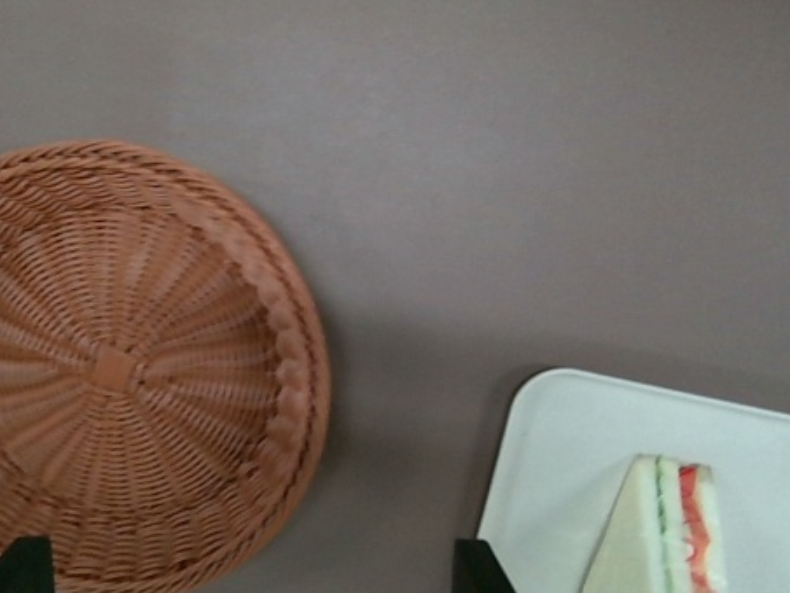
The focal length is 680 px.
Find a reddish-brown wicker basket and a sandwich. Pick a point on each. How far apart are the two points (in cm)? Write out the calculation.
Reddish-brown wicker basket: pixel (103, 366), depth: about 46.4 cm
Sandwich: pixel (661, 569), depth: about 40.3 cm
Offset in the image plane: about 37.0 cm
Depth offset = 46.4 - 40.3 = 6.1 cm
Distance = sqrt(offset in the image plane^2 + depth offset^2) = sqrt(37.0^2 + 6.1^2) = 37.5 cm
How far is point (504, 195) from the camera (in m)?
0.435
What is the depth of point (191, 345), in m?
0.453
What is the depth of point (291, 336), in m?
0.418
